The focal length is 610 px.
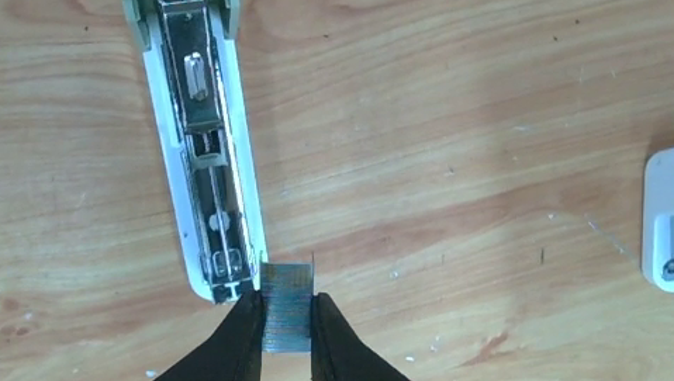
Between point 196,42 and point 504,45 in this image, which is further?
point 504,45

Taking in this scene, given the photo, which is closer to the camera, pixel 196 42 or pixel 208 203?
pixel 196 42

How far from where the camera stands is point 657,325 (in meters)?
0.285

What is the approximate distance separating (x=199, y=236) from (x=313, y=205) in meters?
0.051

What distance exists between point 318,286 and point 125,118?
0.096m

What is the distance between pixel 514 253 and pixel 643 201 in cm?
6.0

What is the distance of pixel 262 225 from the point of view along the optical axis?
0.222 m

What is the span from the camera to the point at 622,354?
0.932 feet

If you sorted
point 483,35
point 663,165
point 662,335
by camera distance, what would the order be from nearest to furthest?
point 483,35, point 663,165, point 662,335

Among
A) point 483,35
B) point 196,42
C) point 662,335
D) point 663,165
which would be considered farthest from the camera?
point 662,335

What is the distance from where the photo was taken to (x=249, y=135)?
0.710ft

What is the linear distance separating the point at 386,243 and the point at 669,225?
0.391 feet

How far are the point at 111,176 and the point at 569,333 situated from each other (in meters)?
0.205

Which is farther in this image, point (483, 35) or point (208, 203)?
point (483, 35)

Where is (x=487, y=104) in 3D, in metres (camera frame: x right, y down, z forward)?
(0.056, -0.032, 0.237)

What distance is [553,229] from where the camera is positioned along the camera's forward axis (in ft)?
0.847

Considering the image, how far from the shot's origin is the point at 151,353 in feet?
0.750

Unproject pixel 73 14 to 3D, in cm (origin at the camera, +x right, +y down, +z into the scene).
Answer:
(-8.5, -5.7, 19.3)

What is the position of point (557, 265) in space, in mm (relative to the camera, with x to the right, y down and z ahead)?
(93, 32, 263)

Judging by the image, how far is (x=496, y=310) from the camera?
10.28 inches

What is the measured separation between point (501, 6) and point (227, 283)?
0.139 m

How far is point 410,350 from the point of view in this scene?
256 mm

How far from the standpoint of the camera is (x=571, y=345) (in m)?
0.276
